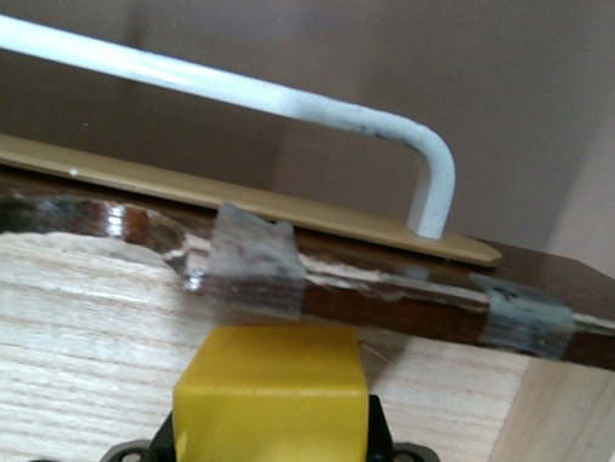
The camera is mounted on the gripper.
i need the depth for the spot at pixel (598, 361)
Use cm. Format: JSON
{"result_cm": 10}
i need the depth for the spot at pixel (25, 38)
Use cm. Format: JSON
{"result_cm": 11}
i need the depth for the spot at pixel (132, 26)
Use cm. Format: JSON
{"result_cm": 24}
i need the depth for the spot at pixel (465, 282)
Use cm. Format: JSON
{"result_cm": 11}
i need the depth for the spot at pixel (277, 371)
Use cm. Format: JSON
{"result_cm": 13}
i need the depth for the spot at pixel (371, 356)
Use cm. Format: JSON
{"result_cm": 18}
